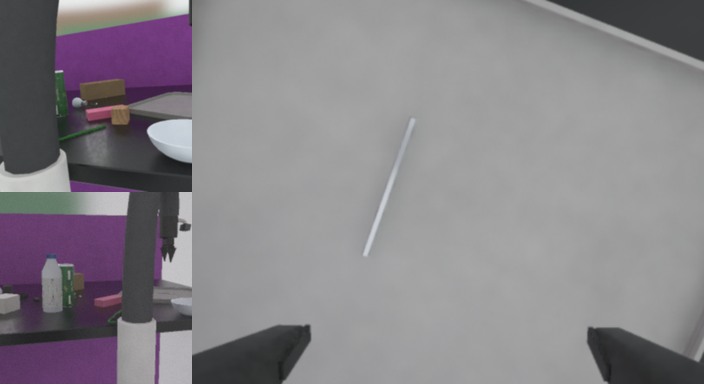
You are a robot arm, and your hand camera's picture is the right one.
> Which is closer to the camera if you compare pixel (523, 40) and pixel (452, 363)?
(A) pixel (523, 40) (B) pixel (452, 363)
A
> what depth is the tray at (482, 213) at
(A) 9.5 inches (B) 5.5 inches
A
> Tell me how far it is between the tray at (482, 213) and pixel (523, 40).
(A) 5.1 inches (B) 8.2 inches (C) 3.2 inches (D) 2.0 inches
C
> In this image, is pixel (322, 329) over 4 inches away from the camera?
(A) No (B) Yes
B
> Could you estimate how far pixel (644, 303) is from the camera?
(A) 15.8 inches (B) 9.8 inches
B
